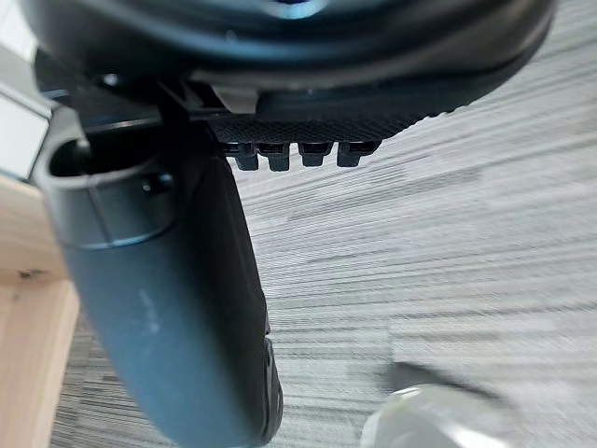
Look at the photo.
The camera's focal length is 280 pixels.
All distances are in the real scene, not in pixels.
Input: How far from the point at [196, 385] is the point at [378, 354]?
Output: About 598 mm
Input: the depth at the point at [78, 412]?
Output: About 879 mm
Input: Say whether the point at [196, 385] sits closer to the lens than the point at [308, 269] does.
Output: Yes
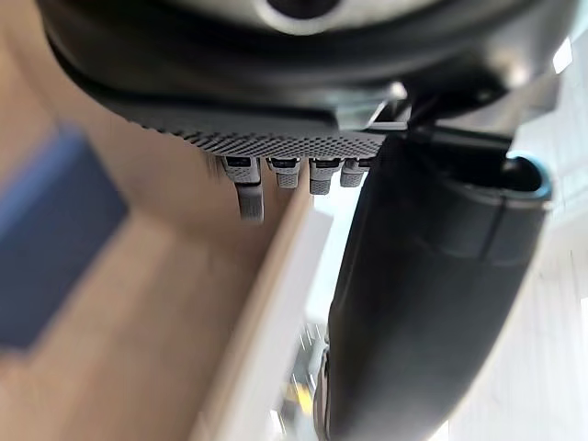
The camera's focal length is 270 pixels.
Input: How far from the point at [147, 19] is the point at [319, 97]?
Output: About 27 mm
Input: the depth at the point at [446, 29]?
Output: About 38 mm
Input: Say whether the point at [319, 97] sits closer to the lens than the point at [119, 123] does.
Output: Yes
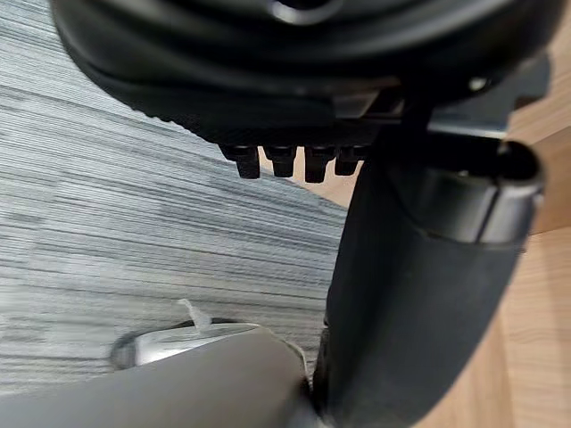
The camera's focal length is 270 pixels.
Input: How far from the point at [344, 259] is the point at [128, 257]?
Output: About 488 mm
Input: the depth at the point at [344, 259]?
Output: About 67 mm
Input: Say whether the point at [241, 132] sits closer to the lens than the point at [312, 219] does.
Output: Yes
